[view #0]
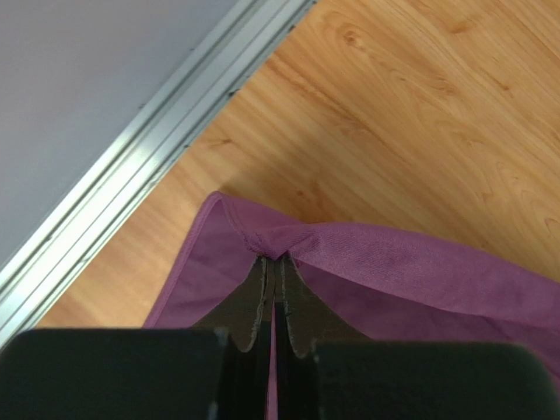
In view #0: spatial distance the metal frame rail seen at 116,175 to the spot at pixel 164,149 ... 4.3 centimetres
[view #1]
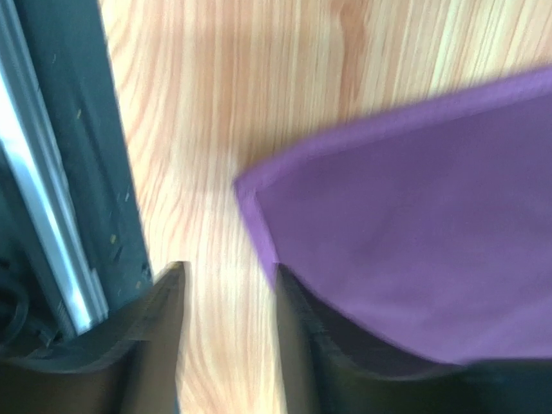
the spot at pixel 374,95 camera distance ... 14.9 centimetres
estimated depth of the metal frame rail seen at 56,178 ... 17.7 centimetres
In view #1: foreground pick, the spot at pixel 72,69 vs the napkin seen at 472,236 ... The spot at pixel 72,69
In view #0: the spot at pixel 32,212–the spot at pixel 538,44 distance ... 41.4 centimetres
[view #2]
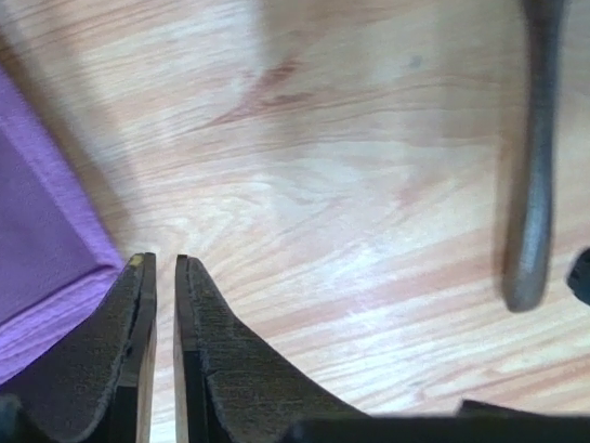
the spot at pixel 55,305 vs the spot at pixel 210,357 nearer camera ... The spot at pixel 210,357
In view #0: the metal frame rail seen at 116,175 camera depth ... 29.1 centimetres
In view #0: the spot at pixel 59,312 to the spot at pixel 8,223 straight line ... 7.4 centimetres
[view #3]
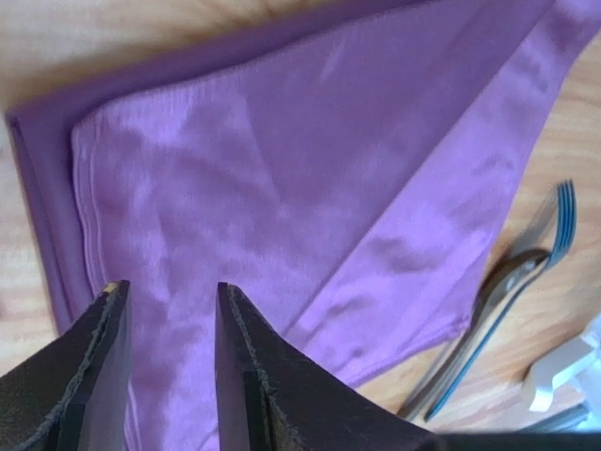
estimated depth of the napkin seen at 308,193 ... 25.7 centimetres
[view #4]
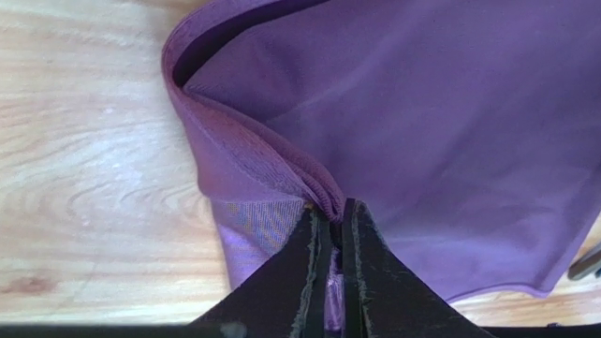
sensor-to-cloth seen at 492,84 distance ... 21.2 centimetres
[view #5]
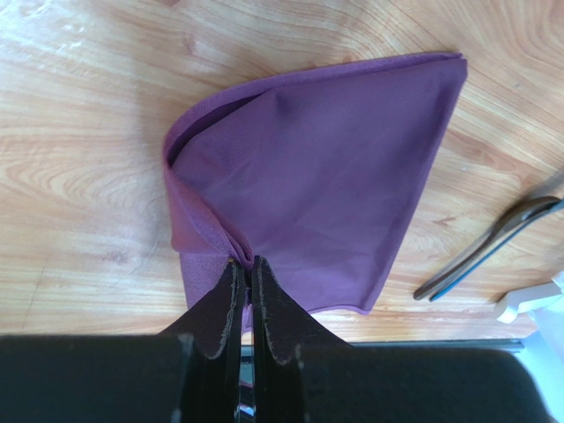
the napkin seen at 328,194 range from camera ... 25.3 centimetres
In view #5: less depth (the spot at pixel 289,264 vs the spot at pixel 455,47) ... The spot at pixel 455,47
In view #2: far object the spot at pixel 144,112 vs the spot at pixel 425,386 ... The spot at pixel 425,386
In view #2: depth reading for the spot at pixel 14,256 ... 17.3 centimetres
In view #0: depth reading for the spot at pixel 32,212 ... 27.8 centimetres
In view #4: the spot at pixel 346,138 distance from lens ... 21.2 centimetres
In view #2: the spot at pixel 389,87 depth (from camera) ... 17.6 centimetres
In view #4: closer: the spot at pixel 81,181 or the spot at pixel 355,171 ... The spot at pixel 81,181
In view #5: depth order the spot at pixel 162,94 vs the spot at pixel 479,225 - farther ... The spot at pixel 479,225
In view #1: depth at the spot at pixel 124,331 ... 8.2 centimetres
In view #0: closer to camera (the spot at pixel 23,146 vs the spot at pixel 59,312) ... The spot at pixel 23,146
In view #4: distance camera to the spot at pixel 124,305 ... 25.9 centimetres
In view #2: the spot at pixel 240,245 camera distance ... 19.2 centimetres
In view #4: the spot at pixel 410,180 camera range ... 24.7 centimetres
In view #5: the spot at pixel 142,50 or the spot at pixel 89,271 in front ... The spot at pixel 142,50
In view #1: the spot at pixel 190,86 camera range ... 14.5 centimetres
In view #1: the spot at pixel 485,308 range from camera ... 21.5 centimetres
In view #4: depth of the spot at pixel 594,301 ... 46.2 centimetres
